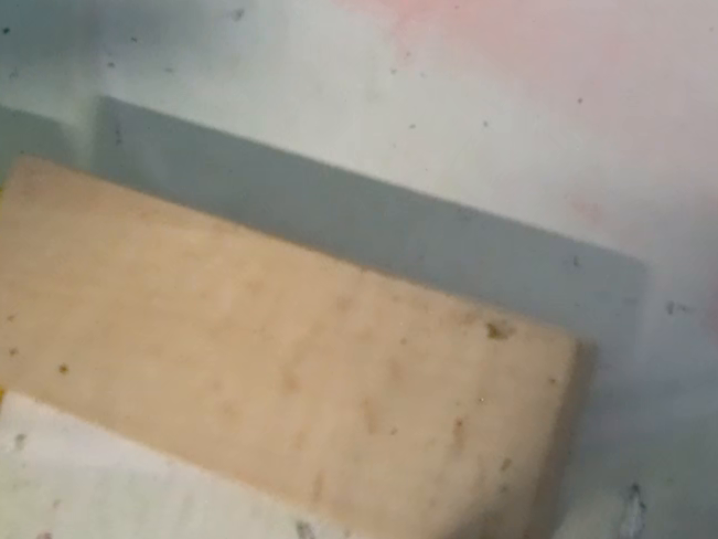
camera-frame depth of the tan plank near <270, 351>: 11 centimeters
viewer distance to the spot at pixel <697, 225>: 10 centimeters
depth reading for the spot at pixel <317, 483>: 11 centimeters
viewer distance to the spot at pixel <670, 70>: 10 centimeters
